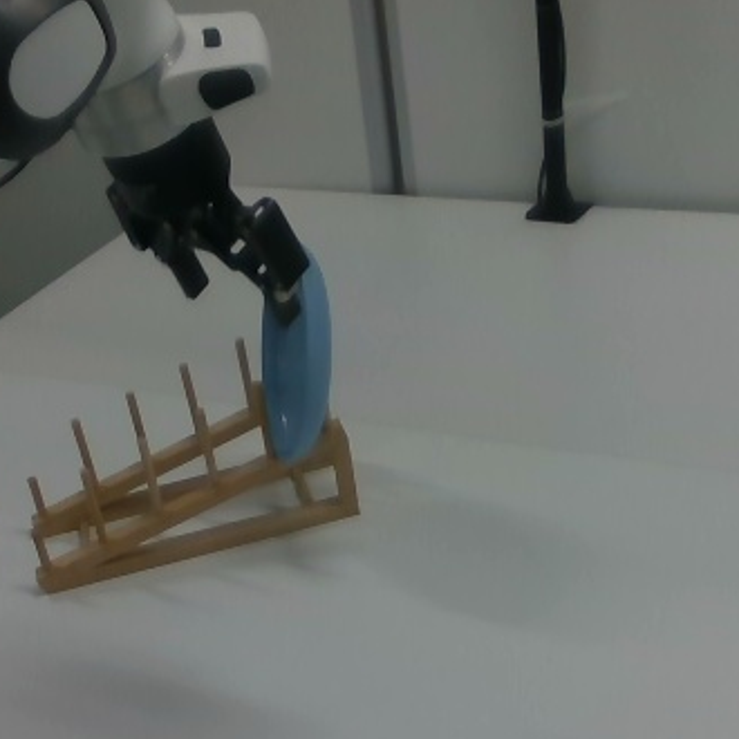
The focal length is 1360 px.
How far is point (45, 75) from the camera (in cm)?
71.6
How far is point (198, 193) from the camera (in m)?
0.87
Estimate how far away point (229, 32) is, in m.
0.83
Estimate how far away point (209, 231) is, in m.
0.90
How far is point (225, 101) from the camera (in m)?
0.82
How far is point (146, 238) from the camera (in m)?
0.97
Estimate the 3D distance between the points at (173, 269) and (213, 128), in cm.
13.9
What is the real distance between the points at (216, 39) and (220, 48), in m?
0.01
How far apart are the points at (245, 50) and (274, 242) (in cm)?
12.4
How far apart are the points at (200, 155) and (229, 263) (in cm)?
8.1
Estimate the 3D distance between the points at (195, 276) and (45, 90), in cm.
28.8
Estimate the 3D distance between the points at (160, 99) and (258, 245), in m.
0.12
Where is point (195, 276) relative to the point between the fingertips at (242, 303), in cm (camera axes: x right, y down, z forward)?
-3.6, -2.2, 1.6
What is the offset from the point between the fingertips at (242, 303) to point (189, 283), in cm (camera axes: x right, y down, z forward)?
-4.0, -1.7, 1.3
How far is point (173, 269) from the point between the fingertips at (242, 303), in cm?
5.5
